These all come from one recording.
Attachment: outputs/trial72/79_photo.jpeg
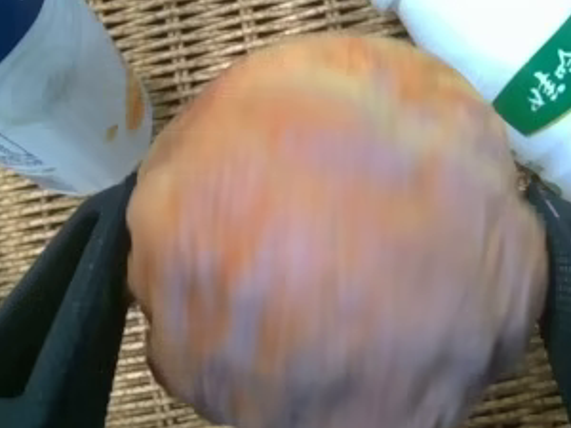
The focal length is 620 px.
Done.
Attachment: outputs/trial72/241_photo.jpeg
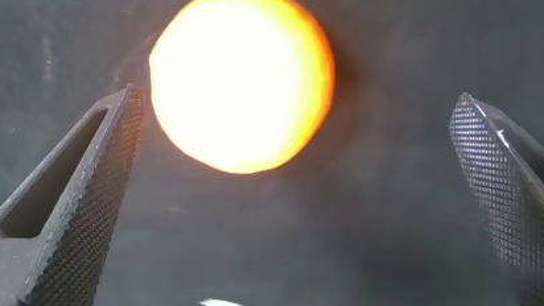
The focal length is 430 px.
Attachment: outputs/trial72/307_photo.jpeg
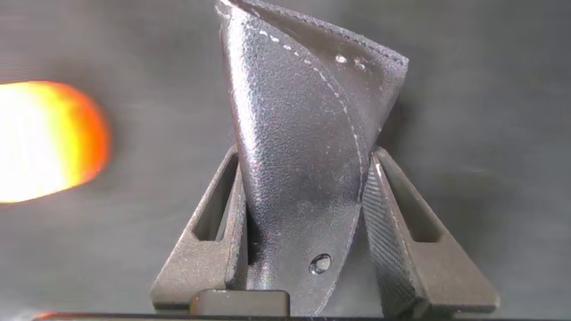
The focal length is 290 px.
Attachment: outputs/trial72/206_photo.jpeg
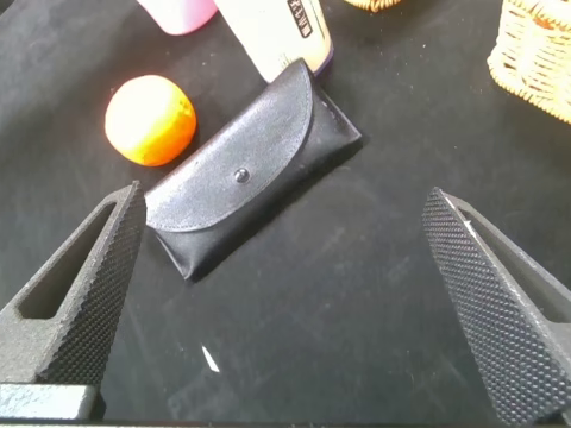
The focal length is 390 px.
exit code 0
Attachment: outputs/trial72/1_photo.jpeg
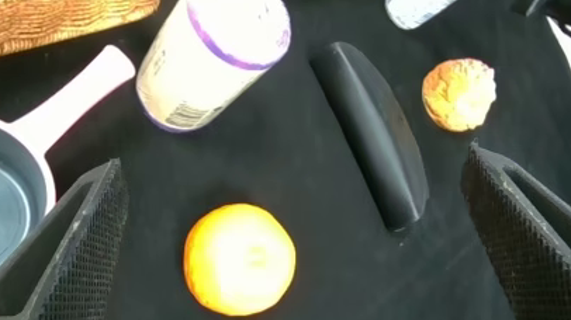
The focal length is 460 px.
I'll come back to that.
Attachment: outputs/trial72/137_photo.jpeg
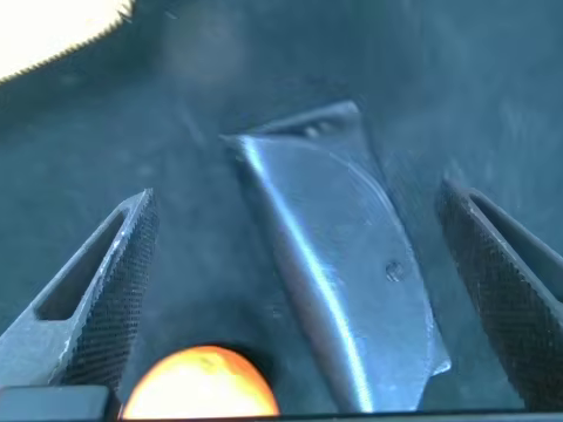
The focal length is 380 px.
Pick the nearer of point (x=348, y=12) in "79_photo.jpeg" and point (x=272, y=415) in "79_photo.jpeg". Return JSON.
{"answer": "point (x=272, y=415) in \"79_photo.jpeg\""}
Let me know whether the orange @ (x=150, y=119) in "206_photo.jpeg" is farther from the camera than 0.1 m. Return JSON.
{"answer": true}
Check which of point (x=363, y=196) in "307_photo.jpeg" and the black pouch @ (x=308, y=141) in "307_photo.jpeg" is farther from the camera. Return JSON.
{"answer": "point (x=363, y=196) in \"307_photo.jpeg\""}
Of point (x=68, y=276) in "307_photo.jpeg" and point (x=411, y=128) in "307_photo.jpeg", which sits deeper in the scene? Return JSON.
{"answer": "point (x=68, y=276) in \"307_photo.jpeg\""}
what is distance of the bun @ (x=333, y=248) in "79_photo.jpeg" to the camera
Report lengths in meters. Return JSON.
{"answer_m": 0.085}
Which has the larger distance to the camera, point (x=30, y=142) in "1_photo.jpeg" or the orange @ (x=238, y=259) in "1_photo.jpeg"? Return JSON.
{"answer": "orange @ (x=238, y=259) in \"1_photo.jpeg\""}
